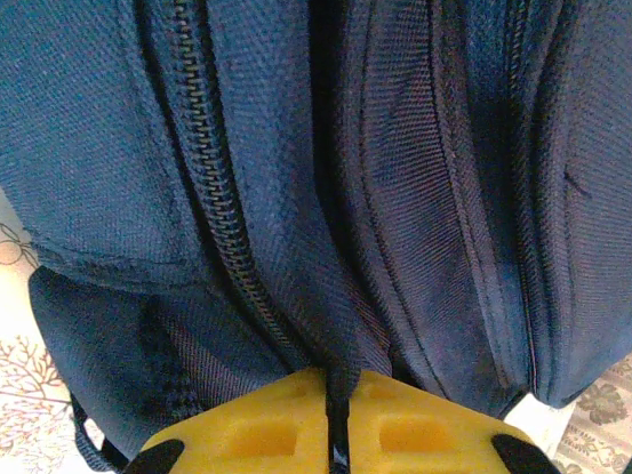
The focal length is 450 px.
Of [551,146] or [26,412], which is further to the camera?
[26,412]

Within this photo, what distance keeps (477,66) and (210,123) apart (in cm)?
5.2

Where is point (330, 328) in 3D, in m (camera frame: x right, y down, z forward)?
(0.003, 0.016, 0.081)

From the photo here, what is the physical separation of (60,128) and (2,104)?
0.01m

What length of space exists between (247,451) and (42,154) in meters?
0.06

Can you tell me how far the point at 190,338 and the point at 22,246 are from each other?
0.06 metres

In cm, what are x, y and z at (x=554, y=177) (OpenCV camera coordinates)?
(4.9, -1.2, 9.0)

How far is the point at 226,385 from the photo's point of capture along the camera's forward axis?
0.326 ft

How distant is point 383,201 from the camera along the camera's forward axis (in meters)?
0.09

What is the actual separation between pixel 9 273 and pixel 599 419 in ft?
2.80

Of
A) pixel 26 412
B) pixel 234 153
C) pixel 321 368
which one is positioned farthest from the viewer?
pixel 26 412

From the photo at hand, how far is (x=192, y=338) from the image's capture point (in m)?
0.10

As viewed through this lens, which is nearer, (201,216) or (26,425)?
(201,216)

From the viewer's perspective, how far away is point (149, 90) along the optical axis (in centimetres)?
6.7

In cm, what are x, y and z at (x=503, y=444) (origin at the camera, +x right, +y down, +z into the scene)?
(2.6, 2.9, 6.1)

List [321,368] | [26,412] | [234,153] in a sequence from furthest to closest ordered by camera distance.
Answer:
[26,412] → [321,368] → [234,153]

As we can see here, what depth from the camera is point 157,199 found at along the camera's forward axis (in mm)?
77

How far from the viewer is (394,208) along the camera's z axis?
0.09 m

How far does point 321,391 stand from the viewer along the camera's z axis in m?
0.08

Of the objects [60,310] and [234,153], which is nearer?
[234,153]

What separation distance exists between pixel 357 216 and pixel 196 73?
0.122 feet

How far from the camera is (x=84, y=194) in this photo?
0.263ft

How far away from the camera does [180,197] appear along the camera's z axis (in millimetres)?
76
